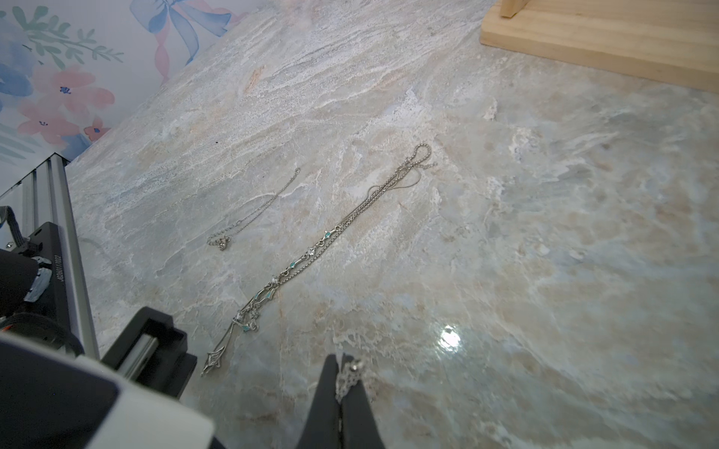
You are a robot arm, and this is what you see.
The black housing located at (x=53, y=257) — depth?
~300 mm
Compared with the point at (x=441, y=318), is the point at (x=165, y=36) closer to the camera? Write 1 for yes and 0 for no.
0
The point at (x=313, y=26) — depth?
~395 mm
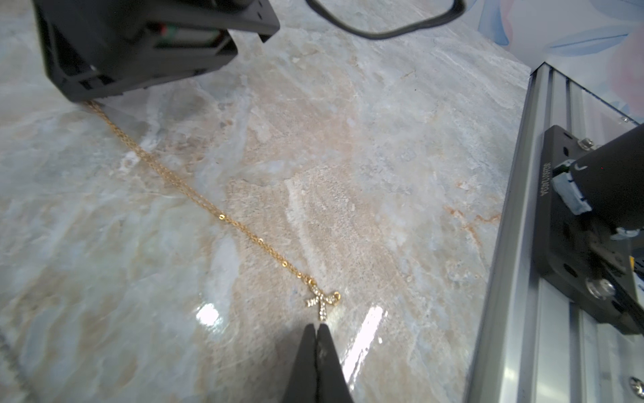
The point at (x=469, y=131) — depth?
~214 mm
Compared with the point at (x=306, y=184), is the black mounting plate located at (x=556, y=196) closer to the camera? Write 1 for yes and 0 for no.
0
The point at (x=392, y=278) — depth?
~124 mm
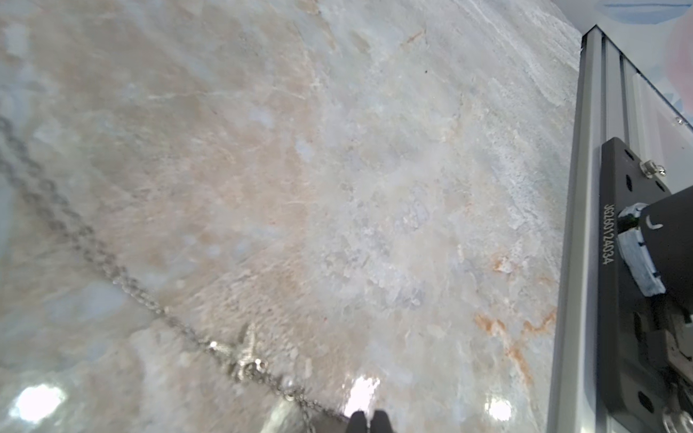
The point at (x=18, y=61) — depth?
~103 mm
Compared with the black arm mount located at (x=642, y=284), is the point at (x=575, y=50) closer to the camera? Write 1 for yes and 0 for no.
0
The point at (x=589, y=407) — depth?
~145 mm
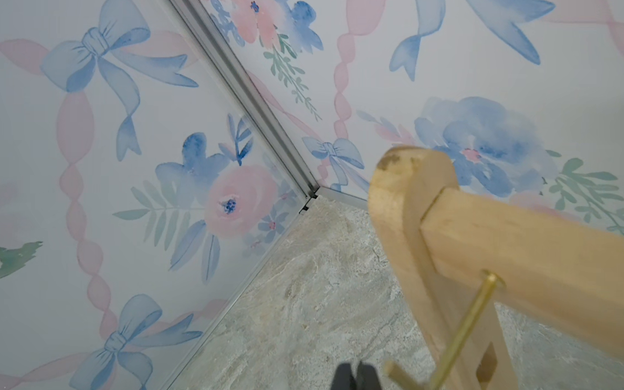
The point at (x=101, y=16) — depth?
~514 mm
Compared with the point at (x=234, y=333), is the point at (x=93, y=57) closer to the camera? Write 1 for yes and 0 for no.
1
The point at (x=281, y=159) — depth?
~734 mm
